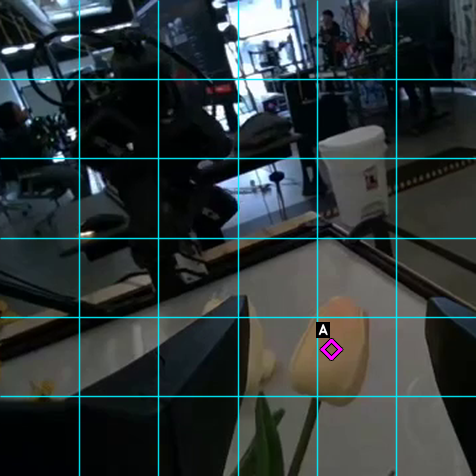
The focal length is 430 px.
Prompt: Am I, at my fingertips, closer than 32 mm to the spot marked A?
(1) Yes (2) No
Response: (2) No

